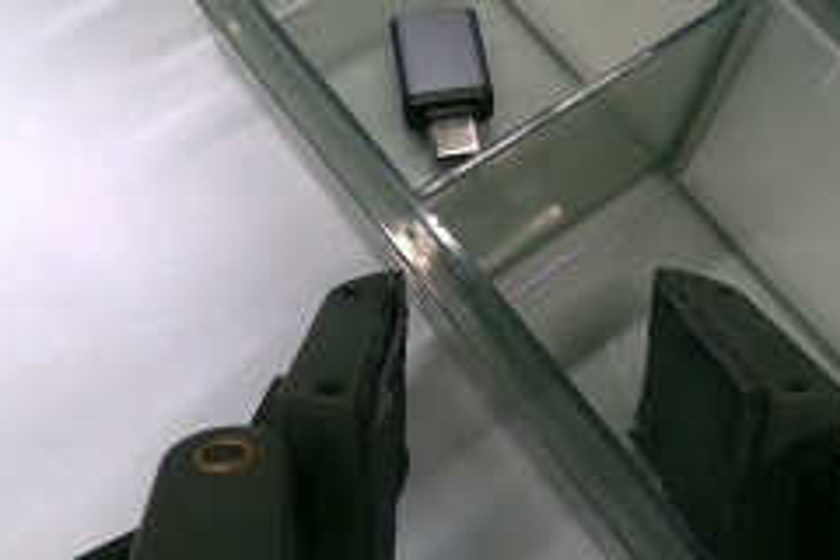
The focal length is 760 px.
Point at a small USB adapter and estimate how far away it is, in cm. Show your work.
Pixel: (435, 33)
Edge pixels: (403, 91), (486, 78)
Size in pixels = sqrt((486 - 403)^2 + (91 - 78)^2) = 84 px
Real size: about 1.3 cm
Distance from the camera = focal length * real size / size in pixels = 760 * 1.3 / 84 = 11.8 cm
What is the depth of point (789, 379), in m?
0.063
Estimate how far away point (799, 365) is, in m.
0.065
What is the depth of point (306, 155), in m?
0.121
